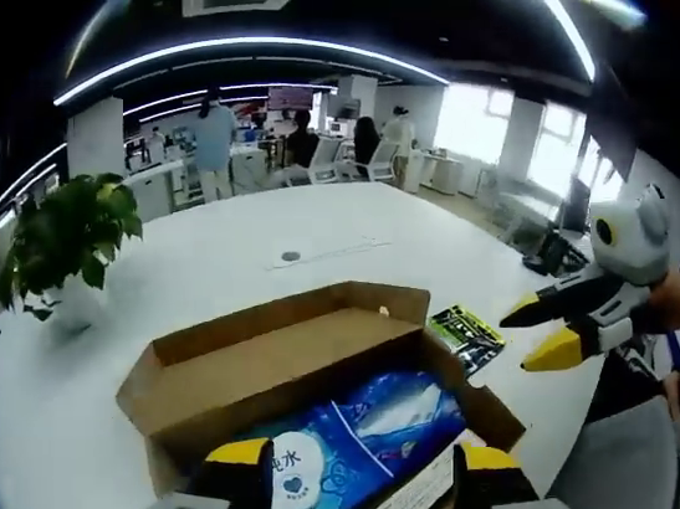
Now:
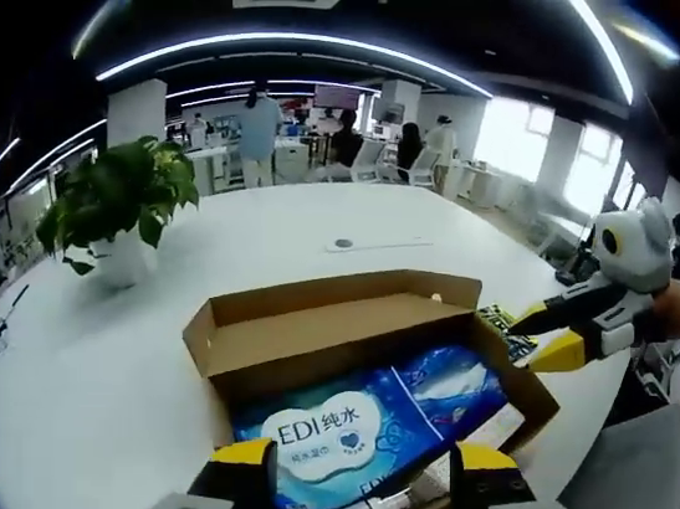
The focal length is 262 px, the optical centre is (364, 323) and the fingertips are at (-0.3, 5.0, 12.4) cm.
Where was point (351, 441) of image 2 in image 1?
[294, 486]
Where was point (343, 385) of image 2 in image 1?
[283, 426]
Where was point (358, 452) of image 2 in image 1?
[302, 497]
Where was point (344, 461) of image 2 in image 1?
[289, 506]
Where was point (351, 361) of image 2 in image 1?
[292, 397]
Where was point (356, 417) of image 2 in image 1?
[297, 460]
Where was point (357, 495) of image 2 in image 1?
out of view
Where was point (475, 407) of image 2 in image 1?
[426, 439]
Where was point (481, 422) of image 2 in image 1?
[435, 453]
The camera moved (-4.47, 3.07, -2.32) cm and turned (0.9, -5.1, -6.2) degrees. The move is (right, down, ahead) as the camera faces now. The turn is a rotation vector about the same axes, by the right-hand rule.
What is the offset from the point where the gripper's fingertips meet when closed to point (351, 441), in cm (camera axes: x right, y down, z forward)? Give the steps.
Same point in image 1: (294, 486)
Lens distortion: too large to triangulate
Estimated depth ≈ 21.0 cm
Right of the camera ≈ -1.1 cm
Down from the camera ≈ 10.2 cm
From the fingertips = (right, down, depth) - fingertips = (-1.1, 10.2, 21.0) - (-0.3, 5.0, 12.4) = (-0.8, 5.2, 8.6) cm
Between the fingers? no
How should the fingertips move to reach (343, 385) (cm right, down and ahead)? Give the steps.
Same point in image 1: (283, 426)
Lens distortion: too large to triangulate
Estimated depth ≈ 24.8 cm
Right of the camera = (x - centre x) · depth / focal length = (343 - 364) · 24.8 / 262 = -2.0 cm
Down from the camera = (y - centre y) · depth / focal length = (385 - 323) · 24.8 / 262 = 5.9 cm
From the fingertips = (right, down, depth) - fingertips = (-2.0, 5.9, 24.8) - (-0.3, 5.0, 12.4) = (-1.7, 0.9, 12.4) cm
Between the fingers? no
